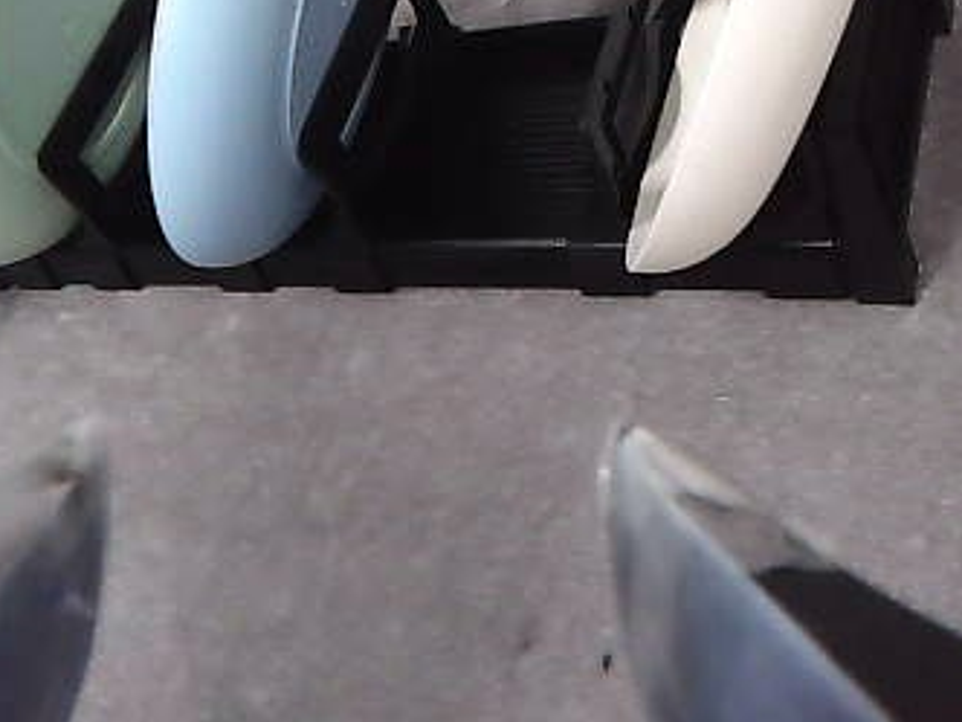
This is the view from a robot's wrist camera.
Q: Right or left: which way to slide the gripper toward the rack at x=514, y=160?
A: Right for the rack at x=514, y=160.
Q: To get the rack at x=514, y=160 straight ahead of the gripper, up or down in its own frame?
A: Move down.
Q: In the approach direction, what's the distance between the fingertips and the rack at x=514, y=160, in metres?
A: About 0.335 m.
